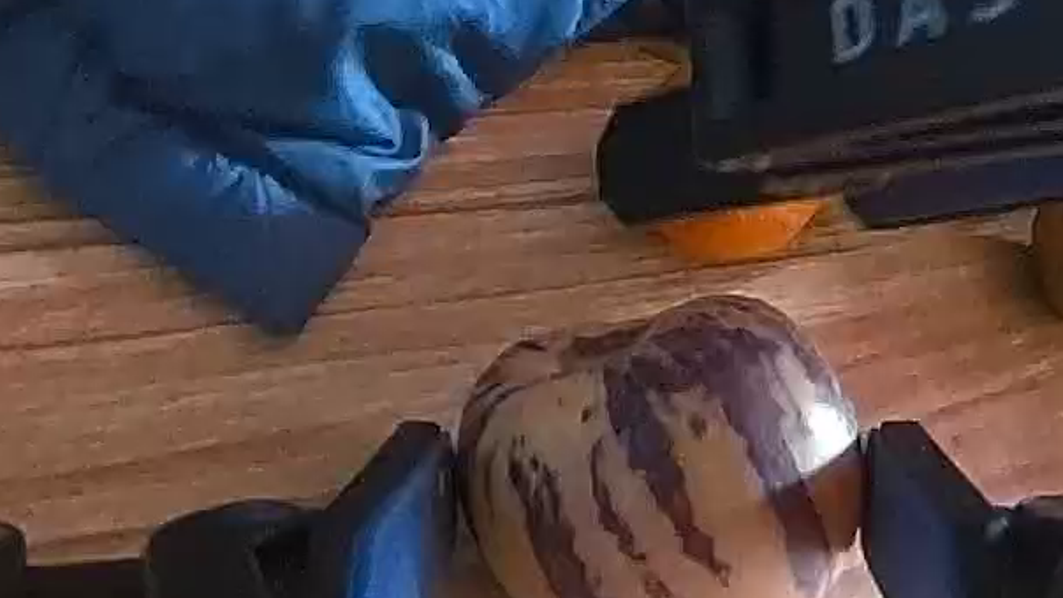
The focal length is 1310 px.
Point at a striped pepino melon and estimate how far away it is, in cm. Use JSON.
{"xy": [660, 479], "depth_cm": 12.8}
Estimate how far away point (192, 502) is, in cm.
16.3
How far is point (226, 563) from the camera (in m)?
0.091
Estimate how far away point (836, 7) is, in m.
0.112
